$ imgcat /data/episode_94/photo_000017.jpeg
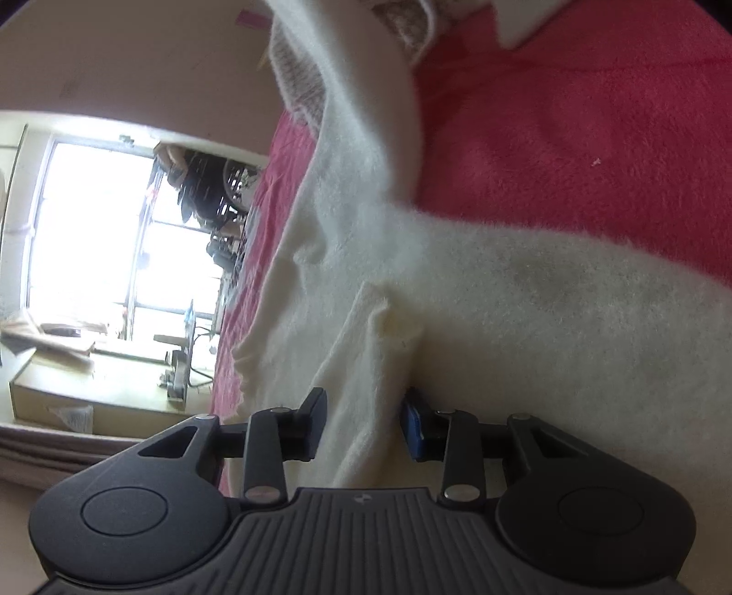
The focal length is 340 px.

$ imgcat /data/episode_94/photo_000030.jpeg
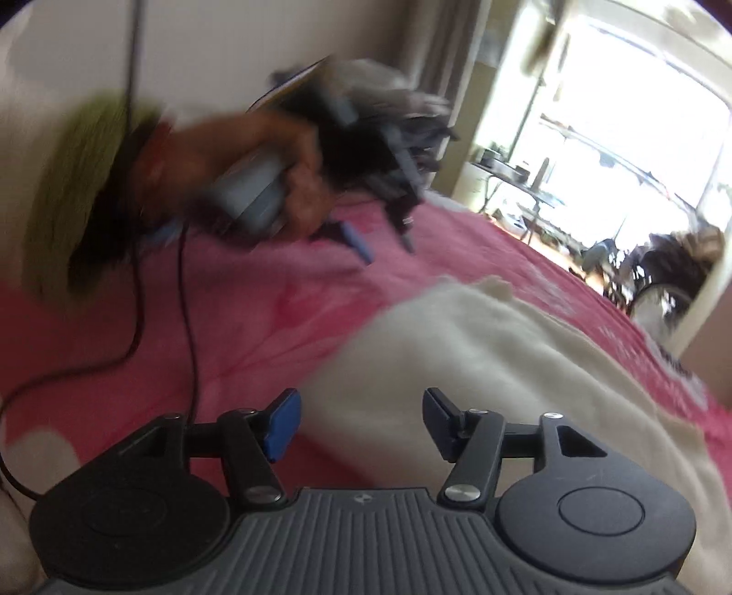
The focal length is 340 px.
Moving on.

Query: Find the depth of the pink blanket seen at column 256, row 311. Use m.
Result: 0.24
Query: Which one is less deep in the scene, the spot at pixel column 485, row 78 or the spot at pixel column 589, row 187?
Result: spot at pixel column 485, row 78
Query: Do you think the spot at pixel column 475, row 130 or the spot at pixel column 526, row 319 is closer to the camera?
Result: spot at pixel column 526, row 319
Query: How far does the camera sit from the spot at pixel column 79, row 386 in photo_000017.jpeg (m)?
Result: 1.57
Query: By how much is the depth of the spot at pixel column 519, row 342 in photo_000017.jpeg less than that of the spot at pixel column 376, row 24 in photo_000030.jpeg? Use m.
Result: 1.06
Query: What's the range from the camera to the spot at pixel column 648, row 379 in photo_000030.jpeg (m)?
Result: 0.34
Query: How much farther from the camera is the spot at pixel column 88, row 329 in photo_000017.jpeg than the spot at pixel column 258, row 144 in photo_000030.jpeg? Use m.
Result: 1.93
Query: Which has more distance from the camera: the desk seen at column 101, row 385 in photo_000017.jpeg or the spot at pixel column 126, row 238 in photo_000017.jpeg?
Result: spot at pixel column 126, row 238 in photo_000017.jpeg
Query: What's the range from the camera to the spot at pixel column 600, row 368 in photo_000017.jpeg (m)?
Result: 0.09
